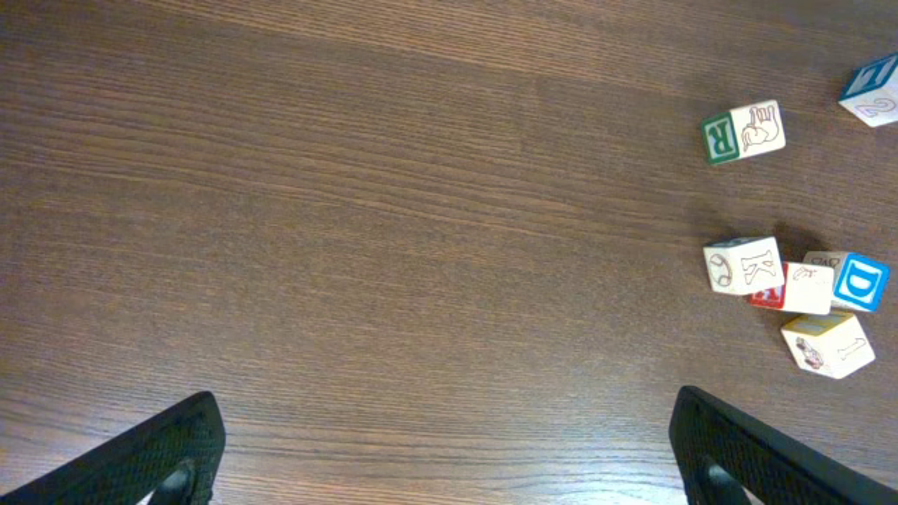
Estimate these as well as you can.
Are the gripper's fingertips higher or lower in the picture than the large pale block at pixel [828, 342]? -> Lower
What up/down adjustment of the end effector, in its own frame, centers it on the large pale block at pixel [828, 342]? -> Down 10.1 cm
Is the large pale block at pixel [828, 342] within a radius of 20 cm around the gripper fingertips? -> No
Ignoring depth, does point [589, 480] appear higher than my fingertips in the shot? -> No
